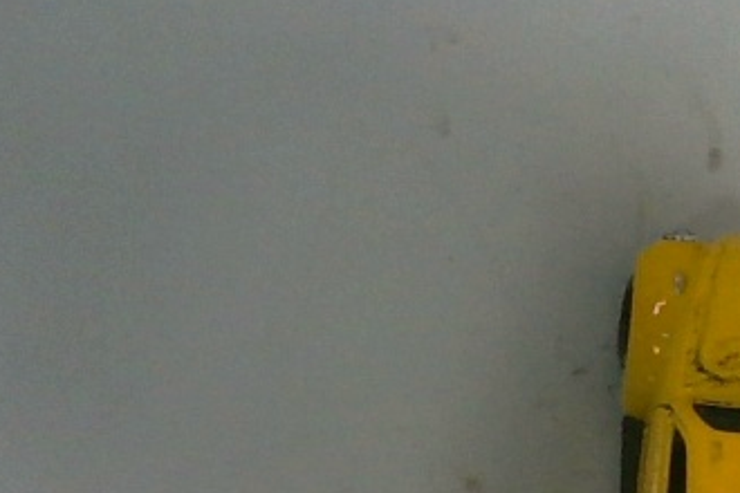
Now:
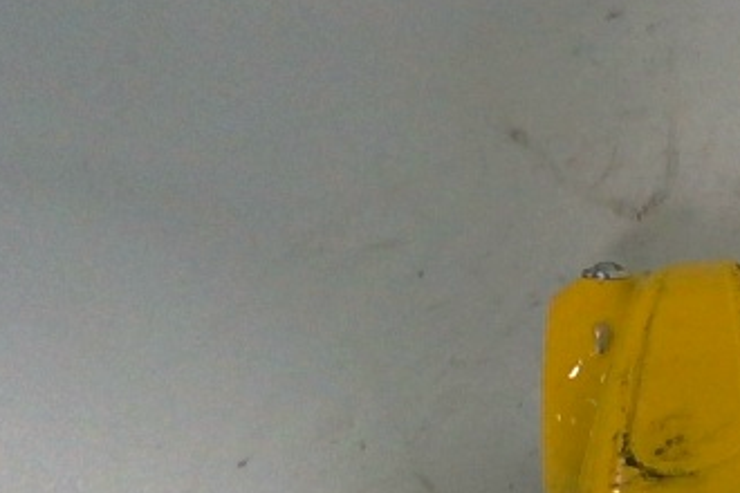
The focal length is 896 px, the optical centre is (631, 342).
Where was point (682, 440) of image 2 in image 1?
moved
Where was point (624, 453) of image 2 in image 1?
moved
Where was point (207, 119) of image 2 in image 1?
[179, 449]
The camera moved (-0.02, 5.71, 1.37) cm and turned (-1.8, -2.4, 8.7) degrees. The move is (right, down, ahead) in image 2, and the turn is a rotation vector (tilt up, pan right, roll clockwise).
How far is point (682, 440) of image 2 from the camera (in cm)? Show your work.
In image 1: it moved, so can't triangulate
Depth by eye: about 9.3 cm
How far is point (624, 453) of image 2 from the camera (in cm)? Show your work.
In image 1: it moved, so can't triangulate
Depth by eye: about 9.3 cm
